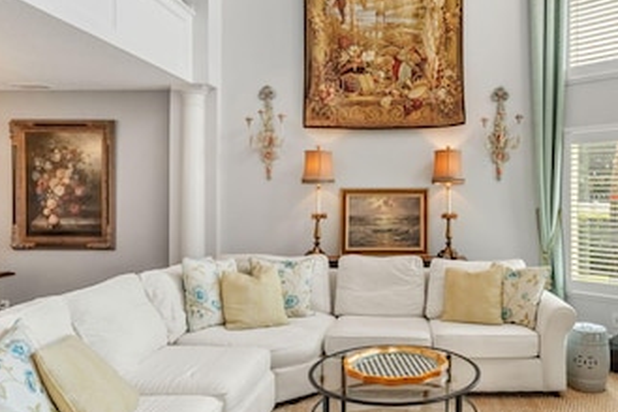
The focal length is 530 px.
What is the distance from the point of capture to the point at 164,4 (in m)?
4.12

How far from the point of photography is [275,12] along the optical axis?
4.82 metres

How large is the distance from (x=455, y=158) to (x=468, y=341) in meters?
1.57

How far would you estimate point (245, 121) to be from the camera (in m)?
4.87

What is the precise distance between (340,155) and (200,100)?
50.0 inches

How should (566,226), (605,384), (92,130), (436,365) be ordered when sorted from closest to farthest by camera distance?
1. (436,365)
2. (605,384)
3. (566,226)
4. (92,130)

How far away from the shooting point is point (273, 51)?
4.82m

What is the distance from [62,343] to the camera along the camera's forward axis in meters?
2.27

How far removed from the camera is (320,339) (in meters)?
3.58

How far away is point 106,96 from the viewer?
16.5ft

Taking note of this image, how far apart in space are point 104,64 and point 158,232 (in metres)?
1.57

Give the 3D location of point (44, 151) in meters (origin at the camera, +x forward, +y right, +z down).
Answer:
(5.09, -2.20, -0.47)

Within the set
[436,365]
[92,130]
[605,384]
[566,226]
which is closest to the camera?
[436,365]

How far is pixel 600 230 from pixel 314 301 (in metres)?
2.40

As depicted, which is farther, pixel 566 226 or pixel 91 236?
pixel 91 236

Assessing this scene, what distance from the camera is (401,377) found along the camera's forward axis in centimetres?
244

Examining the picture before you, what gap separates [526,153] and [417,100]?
1058 mm

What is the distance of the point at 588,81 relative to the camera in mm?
4069

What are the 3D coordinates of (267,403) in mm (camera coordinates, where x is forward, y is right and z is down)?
(3124, -209, 1127)

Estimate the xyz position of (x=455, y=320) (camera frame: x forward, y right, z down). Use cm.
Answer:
(369, 107, 82)

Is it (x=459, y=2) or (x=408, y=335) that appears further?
(x=459, y=2)

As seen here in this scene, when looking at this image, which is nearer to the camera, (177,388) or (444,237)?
(177,388)

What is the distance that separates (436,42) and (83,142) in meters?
3.17
